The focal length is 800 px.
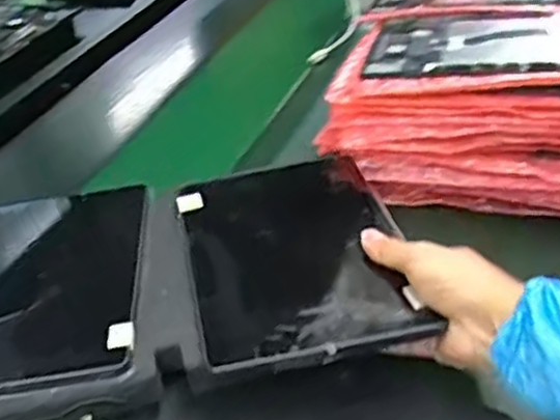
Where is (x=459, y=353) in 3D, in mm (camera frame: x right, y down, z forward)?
(121, 97, 545)

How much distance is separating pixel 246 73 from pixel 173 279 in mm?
532

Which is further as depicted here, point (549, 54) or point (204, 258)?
point (549, 54)

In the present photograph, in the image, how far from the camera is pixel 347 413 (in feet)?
1.825

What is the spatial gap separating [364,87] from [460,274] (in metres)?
0.254

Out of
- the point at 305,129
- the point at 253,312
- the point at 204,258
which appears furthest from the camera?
the point at 305,129

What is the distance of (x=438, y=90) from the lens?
714mm

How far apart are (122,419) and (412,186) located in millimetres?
357

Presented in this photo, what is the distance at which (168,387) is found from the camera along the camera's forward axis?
1.873 ft

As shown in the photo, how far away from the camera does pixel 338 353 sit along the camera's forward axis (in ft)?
1.748

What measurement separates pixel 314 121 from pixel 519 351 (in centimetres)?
40.9

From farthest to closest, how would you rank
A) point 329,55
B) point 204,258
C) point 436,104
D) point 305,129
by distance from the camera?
point 329,55 > point 305,129 > point 436,104 > point 204,258

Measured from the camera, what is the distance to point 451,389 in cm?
58.1

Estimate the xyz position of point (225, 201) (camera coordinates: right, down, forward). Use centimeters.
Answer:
(-4.8, -0.7, 70.5)

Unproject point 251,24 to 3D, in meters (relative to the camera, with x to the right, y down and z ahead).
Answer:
(-0.043, -0.278, 1.198)

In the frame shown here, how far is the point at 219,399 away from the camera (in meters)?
0.568

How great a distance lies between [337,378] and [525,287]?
14.3cm

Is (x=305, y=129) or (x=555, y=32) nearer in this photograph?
(x=555, y=32)

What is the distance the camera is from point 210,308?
0.577 metres

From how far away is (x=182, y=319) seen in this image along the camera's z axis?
58.6 centimetres

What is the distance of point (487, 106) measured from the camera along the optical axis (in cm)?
71.3

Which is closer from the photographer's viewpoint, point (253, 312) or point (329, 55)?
point (253, 312)

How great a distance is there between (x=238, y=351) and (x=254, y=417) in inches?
2.24
